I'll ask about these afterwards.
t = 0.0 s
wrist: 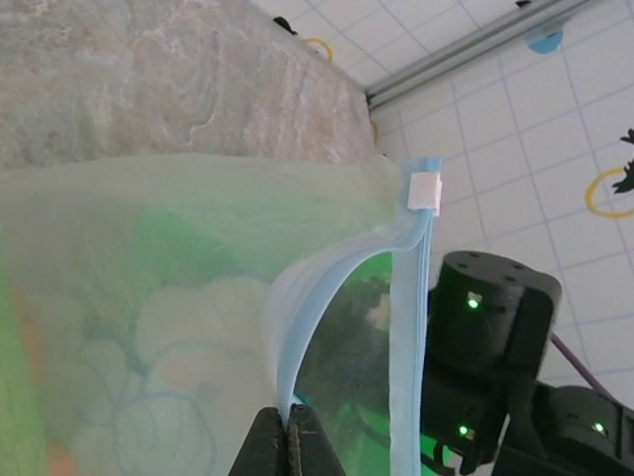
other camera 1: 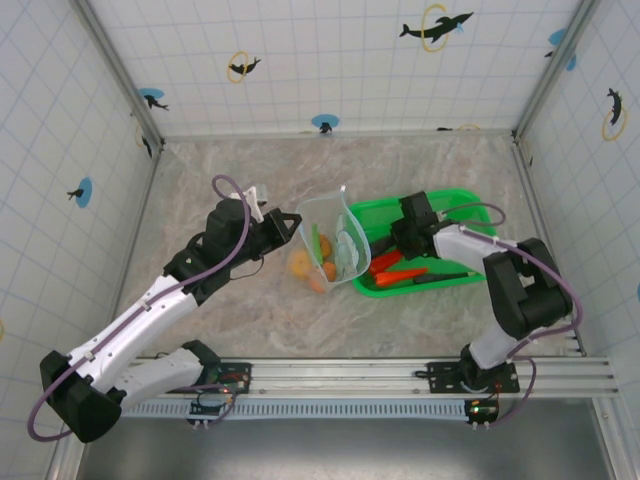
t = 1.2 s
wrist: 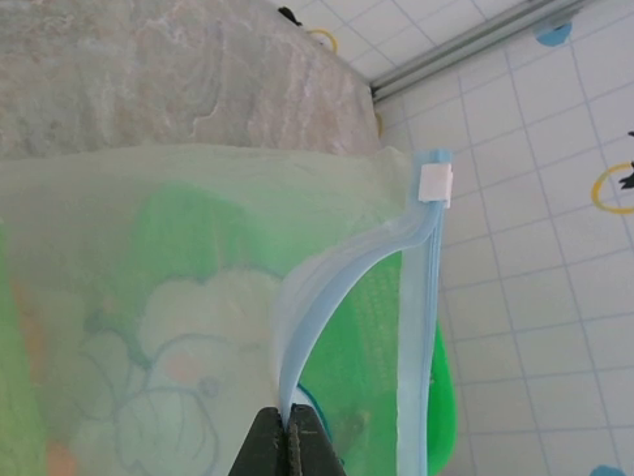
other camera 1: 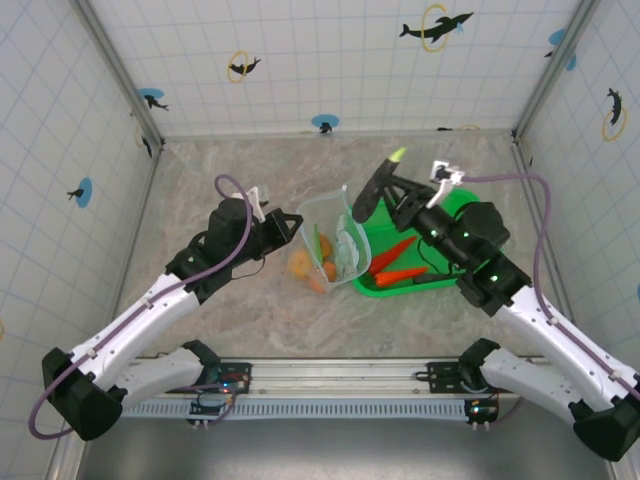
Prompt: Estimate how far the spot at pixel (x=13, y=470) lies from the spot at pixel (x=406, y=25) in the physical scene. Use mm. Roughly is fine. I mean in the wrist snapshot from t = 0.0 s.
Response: 762

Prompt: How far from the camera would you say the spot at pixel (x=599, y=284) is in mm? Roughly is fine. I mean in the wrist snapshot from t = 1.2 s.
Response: 689

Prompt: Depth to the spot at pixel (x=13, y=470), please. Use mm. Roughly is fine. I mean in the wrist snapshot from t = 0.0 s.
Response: 200

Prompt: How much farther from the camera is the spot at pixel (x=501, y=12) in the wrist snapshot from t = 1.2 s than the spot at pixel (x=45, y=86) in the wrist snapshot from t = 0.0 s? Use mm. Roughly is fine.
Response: 425

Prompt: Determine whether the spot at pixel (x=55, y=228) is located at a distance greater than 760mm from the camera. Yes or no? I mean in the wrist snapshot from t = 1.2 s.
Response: No.

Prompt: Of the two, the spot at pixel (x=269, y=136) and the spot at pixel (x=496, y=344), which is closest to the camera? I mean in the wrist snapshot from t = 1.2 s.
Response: spot at pixel (x=269, y=136)

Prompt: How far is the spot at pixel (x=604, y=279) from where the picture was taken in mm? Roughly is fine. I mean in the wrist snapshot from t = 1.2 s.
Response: 686

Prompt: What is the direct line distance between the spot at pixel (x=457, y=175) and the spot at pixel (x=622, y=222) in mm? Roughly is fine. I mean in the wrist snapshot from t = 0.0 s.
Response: 238

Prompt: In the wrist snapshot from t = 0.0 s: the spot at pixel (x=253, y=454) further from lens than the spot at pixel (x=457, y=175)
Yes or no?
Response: No.

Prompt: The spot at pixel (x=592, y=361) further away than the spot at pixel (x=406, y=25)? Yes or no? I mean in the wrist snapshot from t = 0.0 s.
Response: No.

